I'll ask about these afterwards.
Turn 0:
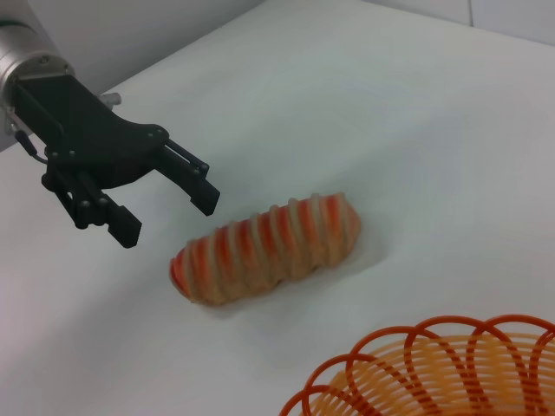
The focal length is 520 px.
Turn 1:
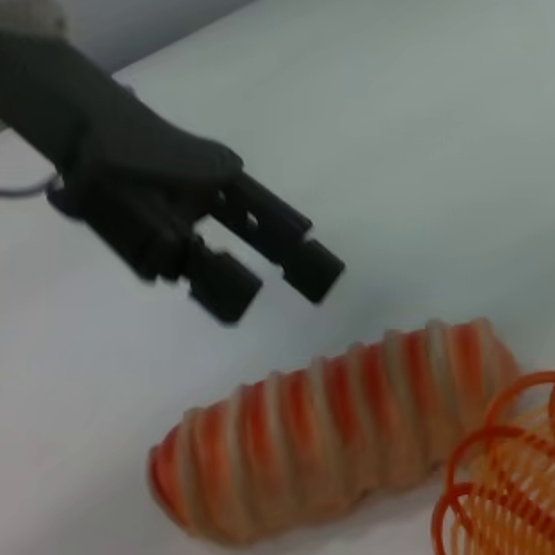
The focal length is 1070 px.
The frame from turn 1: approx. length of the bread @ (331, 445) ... 5.6 inches
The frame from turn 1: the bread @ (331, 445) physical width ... 2.1 inches
